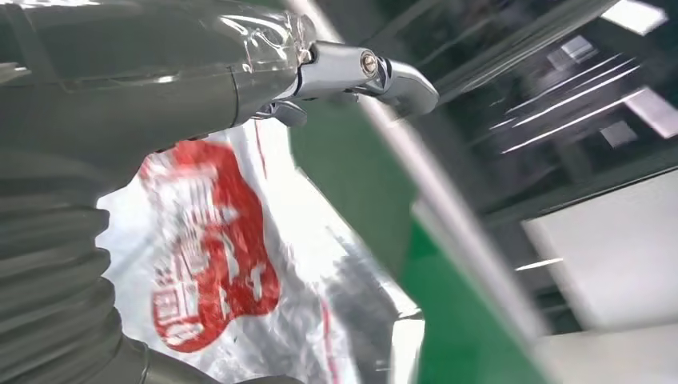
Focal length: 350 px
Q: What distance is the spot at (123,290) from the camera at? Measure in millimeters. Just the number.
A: 211
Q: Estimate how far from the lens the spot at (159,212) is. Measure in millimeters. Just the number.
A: 248
